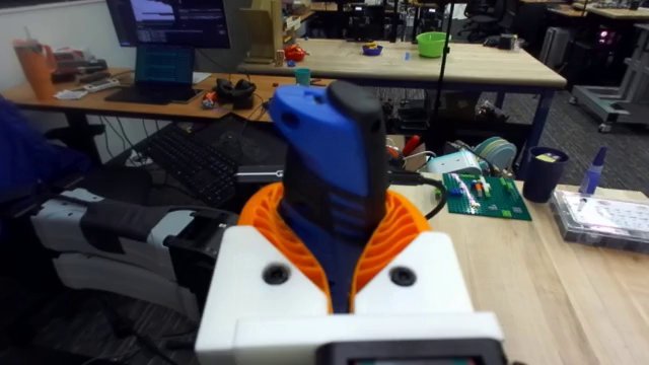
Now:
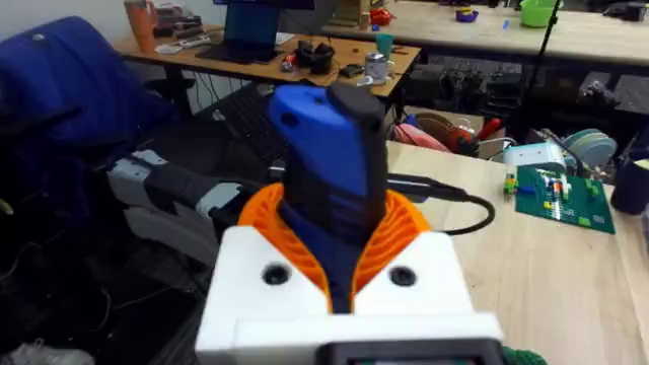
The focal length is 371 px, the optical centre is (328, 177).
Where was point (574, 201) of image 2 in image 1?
[495, 197]
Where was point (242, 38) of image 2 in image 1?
[156, 79]
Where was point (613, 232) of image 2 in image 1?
[530, 219]
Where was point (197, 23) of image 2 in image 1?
[102, 67]
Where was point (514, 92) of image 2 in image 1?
[422, 116]
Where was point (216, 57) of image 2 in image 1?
[128, 99]
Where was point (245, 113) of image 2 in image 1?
[172, 150]
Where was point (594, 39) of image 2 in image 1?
[480, 64]
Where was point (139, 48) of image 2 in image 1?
[35, 95]
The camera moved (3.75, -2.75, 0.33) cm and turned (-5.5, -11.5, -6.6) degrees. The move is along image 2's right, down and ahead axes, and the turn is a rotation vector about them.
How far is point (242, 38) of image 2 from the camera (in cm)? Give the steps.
In image 1: (156, 79)
Lens distortion: small
With the camera's turn undone = (156, 79) rotated by (5.5, 11.5, 6.6) degrees = (249, 33)
Parallax in x = 249 - 242 = 7 px, too small to triangulate
Estimated depth ≈ 200.1 cm
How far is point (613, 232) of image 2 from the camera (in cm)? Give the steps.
In image 1: (530, 219)
Lens distortion: small
With the camera's turn undone = (530, 219) rotated by (5.5, 11.5, 6.6) degrees = (632, 217)
Parallax in x = 632 - 613 = 19 px
Pixels from centre = 632 - 328 = 304 px
Depth = (focal length · move right - pixels from centre · move ahead) / parallax = (371 · 3.75 - 304 · 0.33) / 19 = (1391.25 - 100.32) / 19 = 1290.93 / 19 = 67.9 cm
